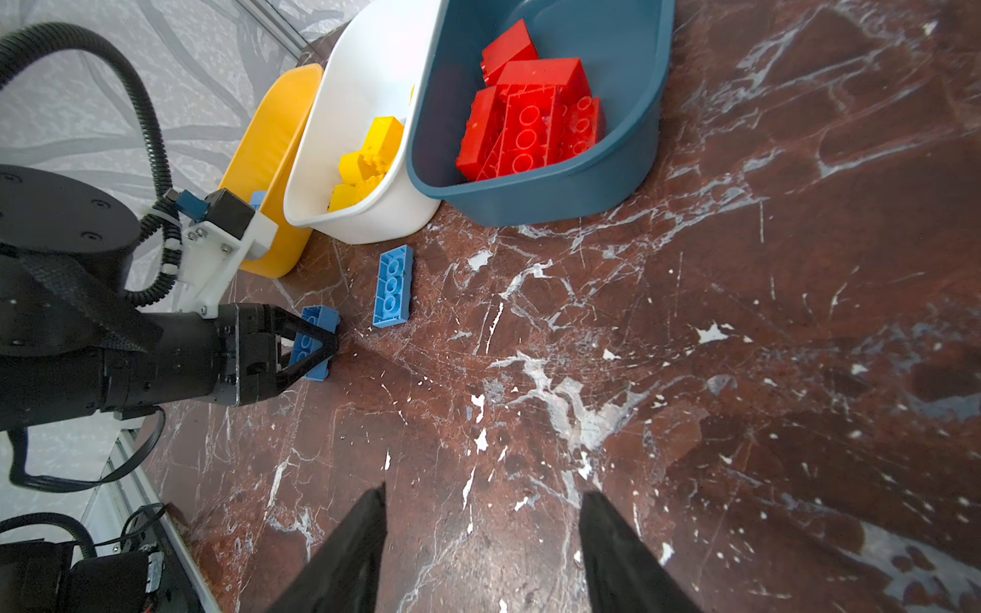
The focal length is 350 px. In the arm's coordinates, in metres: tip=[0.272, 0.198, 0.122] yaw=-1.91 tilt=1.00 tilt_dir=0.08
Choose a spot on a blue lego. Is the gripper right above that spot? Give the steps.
Blue lego: at (393, 295)
Going straight down, the gripper lands at: (590, 486)
Offset right in the image ≈ -0.146 m
Offset up in the image ≈ 0.137 m
Image right, in the arm's axes = (cos(yaw), sin(yaw)) = (cos(-1.91), sin(-1.91)) = (-0.333, -0.943)
Image up, in the arm's axes = (-sin(yaw), cos(yaw)) = (0.943, -0.333)
Move = offset right × image right + offset up × image up = -0.146 × (-0.333, -0.943) + 0.137 × (0.943, -0.333) = (0.178, 0.092) m
New position = tip + move = (0.272, 0.198) + (0.178, 0.092) = (0.450, 0.290) m
Length of the move = √(0.178² + 0.092²) = 0.200 m
Lined up (within 0.02 m)? 0.200 ≥ 0.02, so no
